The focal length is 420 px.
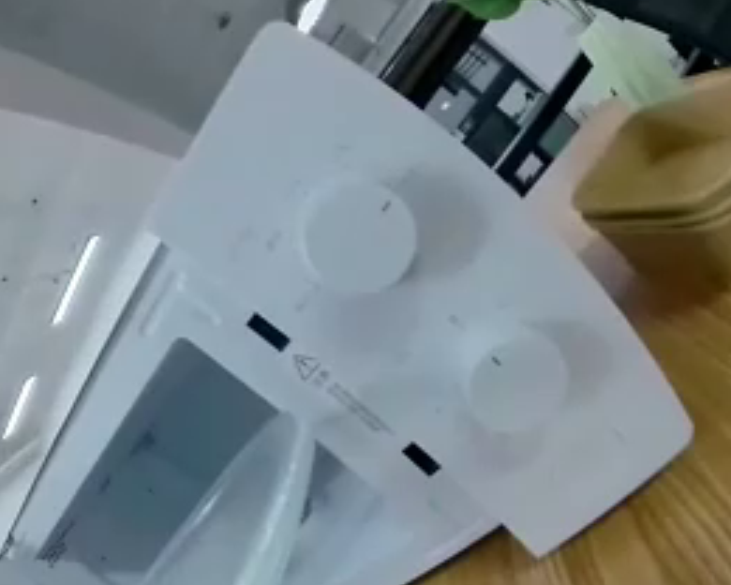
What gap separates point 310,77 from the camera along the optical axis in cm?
15.4

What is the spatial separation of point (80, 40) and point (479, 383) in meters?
2.916

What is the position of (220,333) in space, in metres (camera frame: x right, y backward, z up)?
(-0.069, -0.205, -0.018)

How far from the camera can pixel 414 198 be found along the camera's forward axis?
6.38 inches

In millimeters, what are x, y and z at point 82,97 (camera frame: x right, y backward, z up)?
(-1111, -1594, 941)

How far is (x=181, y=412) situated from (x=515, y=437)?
40.6cm

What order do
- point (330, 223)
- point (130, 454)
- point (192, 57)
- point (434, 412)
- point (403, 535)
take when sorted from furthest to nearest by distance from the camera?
point (192, 57), point (130, 454), point (403, 535), point (434, 412), point (330, 223)

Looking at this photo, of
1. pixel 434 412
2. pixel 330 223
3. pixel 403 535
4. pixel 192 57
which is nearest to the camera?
pixel 330 223

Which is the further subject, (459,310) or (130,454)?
(130,454)

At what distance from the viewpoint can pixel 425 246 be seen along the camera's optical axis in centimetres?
16.6

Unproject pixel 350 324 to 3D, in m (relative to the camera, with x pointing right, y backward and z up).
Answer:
(-0.006, -0.175, -0.012)

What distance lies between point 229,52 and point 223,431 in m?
4.157

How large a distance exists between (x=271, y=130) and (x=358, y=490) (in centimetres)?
27.3

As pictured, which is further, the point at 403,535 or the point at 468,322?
the point at 403,535

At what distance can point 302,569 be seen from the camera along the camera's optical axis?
28.7 cm

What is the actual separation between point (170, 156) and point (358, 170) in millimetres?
3099

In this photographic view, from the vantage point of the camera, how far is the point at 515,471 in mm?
193

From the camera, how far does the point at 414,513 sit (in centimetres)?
23.0

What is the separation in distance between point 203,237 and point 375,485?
15.7cm

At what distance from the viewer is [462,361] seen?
177 mm

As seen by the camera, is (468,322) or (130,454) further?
(130,454)

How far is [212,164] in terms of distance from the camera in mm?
158

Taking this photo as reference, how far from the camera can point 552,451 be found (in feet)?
0.626
